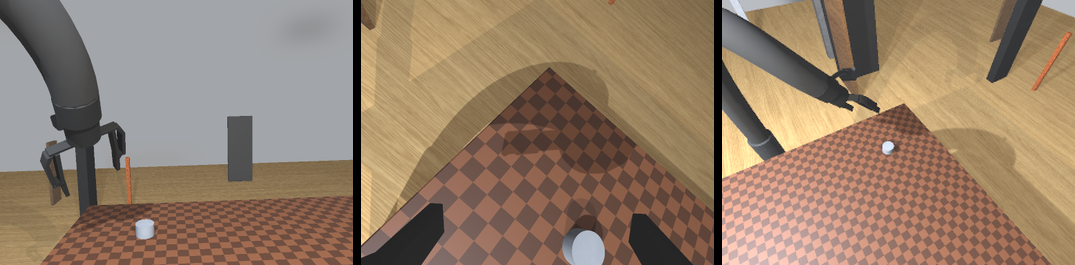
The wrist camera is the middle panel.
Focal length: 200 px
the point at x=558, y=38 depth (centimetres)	163.6
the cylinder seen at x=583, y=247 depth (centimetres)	23.8
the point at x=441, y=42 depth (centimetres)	130.7
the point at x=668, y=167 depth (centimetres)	153.5
